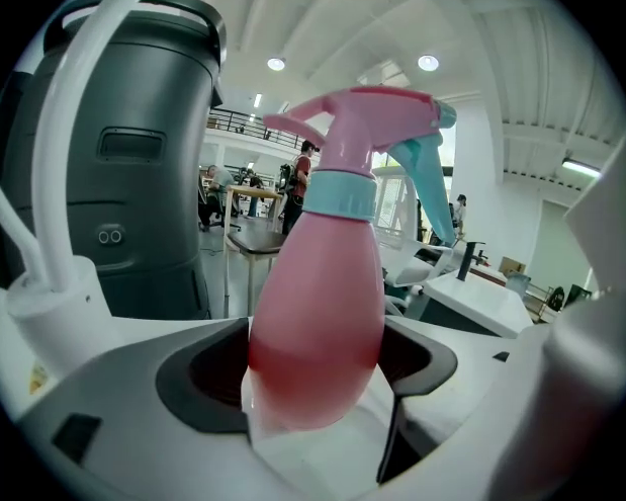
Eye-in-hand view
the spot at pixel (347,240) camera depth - 70 millimeters
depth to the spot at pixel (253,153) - 4564 millimeters
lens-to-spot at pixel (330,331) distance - 66 millimeters
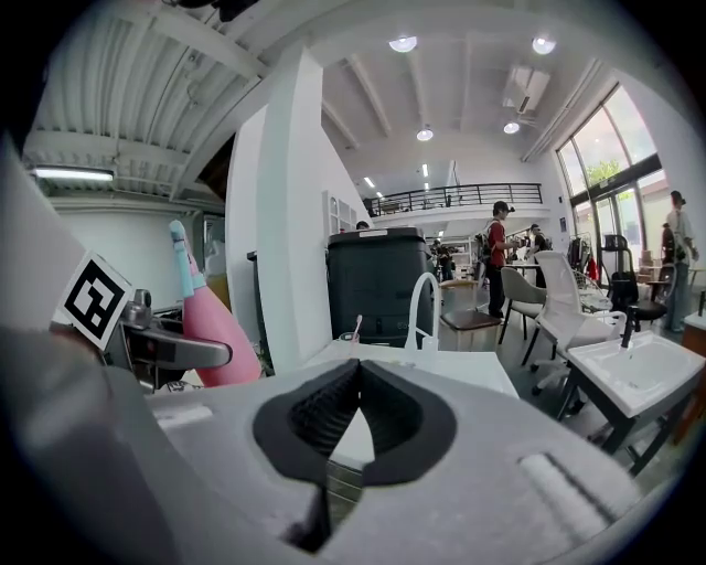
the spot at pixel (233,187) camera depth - 1150 millimeters
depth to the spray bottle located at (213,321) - 149 millimeters
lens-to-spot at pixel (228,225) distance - 1161 millimeters
